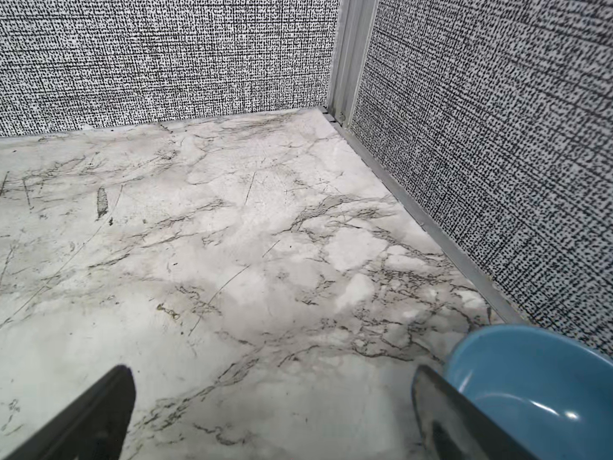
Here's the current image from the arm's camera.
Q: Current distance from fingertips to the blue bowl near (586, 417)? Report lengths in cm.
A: Close to 19 cm.
